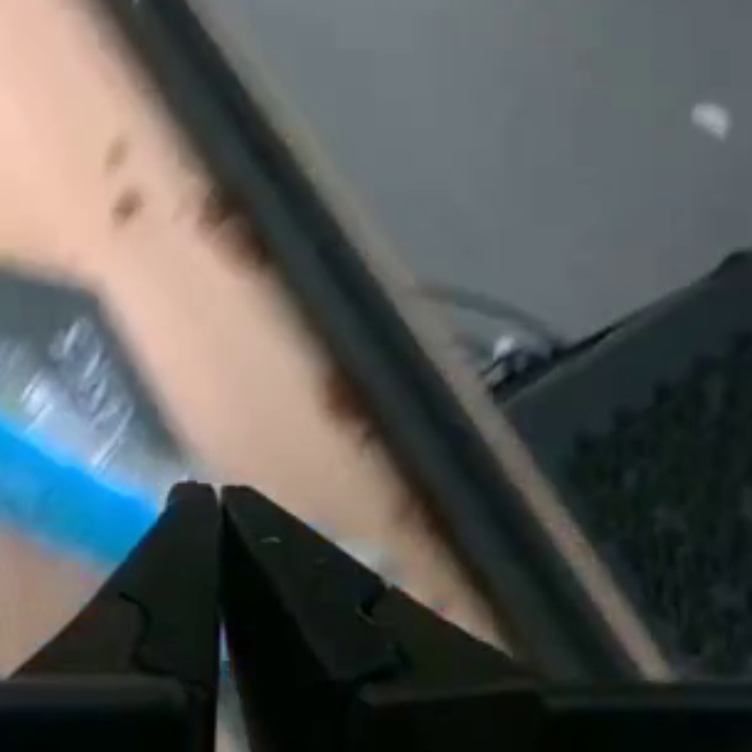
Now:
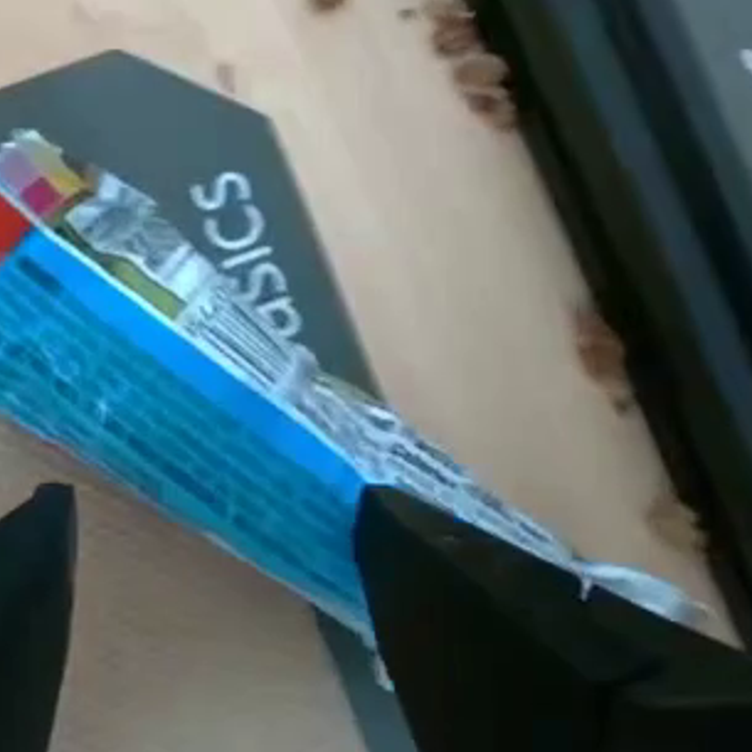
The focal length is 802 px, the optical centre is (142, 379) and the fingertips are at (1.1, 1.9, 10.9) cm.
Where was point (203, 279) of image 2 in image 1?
[47, 398]
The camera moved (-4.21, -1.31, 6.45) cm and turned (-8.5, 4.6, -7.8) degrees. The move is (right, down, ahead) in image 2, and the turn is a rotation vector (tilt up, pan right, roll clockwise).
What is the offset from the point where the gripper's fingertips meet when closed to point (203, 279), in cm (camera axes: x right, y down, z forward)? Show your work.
Match in image 1: (47, 398)
Lens distortion: small
Without the rotation = (47, 398) rotated by (8.5, -4.6, 7.8) degrees = (-14, 260)
Disparity in x = -14 − 203 = -217 px
Pixels from centre = -14 − 142 = -156 px
Depth = (focal length × move right − pixels from centre × move ahead) / disparity = (802 × (-4.21) − (-156) × 6.45) / (-217) = (-3376.42 − (-1006.2)) / (-217) = -2370.22 / (-217) = 10.9 cm
Right of the camera = (x − centre x) × depth / focal length = (203 − 142) × 10.9 / 802 = 0.8 cm
Down from the camera = (y − centre y) × depth / focal length = (279 − 379) × 10.9 / 802 = -1.4 cm
Offset = (right, down, depth) − fingertips = (0.8, -1.4, 10.9) − (1.1, 1.9, 10.9) = (-0.3, -3.3, 0.0) cm
Between the fingers? no
